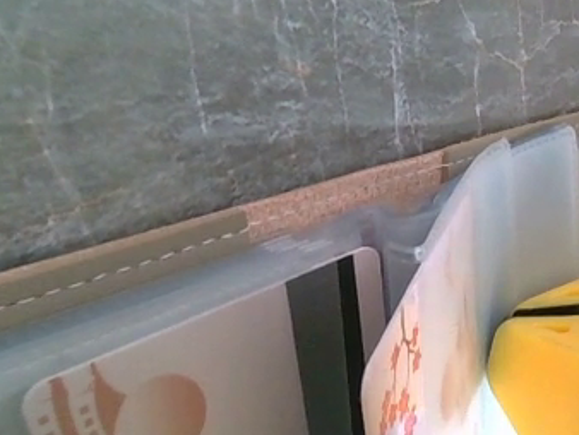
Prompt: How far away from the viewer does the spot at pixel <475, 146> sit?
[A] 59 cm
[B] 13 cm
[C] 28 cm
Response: B

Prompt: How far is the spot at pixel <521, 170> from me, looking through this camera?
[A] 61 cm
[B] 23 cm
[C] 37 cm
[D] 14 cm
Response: D

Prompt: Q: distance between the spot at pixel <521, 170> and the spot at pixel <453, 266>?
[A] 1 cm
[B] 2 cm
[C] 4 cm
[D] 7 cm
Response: C

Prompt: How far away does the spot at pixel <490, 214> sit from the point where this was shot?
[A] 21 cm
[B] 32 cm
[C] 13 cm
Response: C

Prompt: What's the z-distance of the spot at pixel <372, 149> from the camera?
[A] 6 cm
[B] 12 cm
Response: B

